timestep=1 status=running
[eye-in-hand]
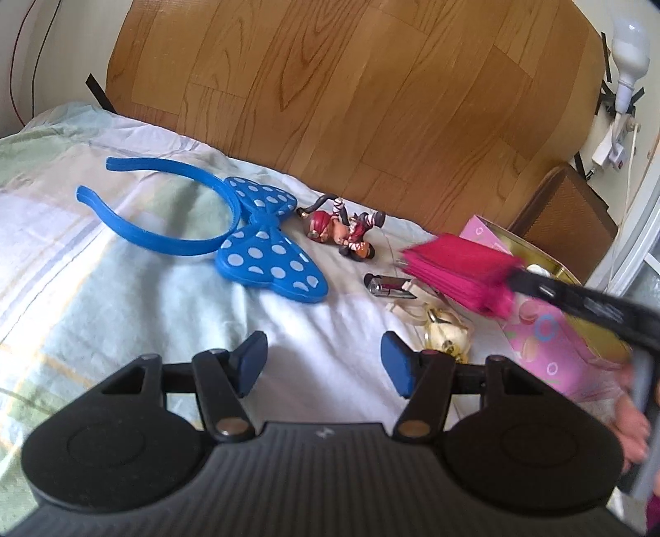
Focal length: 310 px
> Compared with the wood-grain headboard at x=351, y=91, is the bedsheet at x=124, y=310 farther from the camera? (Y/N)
N
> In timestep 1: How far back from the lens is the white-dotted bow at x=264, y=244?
about 21.8 centimeters
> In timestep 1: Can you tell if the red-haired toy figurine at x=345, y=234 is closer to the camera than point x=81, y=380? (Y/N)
N
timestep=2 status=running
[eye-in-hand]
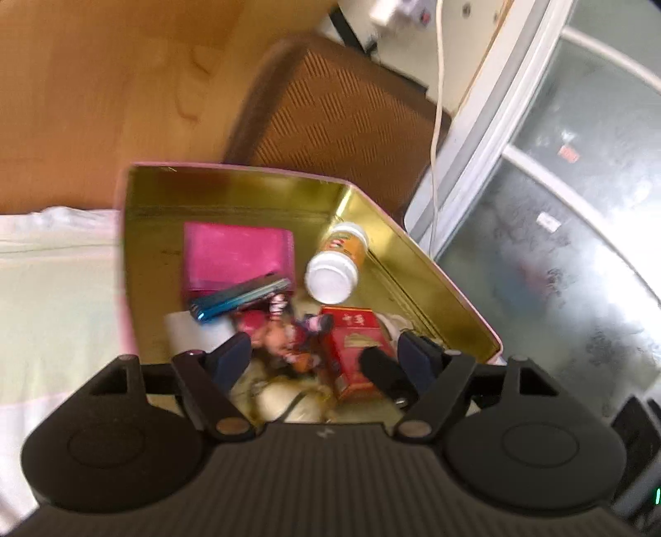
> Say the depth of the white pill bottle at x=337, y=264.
about 29.1 centimeters
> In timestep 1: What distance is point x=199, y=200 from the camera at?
about 25.0 centimeters
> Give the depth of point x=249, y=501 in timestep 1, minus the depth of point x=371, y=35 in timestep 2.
-26.6 centimeters
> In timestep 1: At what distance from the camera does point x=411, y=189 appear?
about 44.7 centimeters
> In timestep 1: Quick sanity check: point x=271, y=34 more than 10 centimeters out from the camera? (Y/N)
Y
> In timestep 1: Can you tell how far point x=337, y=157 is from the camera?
about 40.9 centimeters
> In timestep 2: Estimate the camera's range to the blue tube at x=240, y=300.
about 22.2 centimeters
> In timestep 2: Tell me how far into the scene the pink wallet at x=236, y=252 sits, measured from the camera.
about 25.4 centimeters
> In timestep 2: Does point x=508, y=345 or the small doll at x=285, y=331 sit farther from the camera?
point x=508, y=345
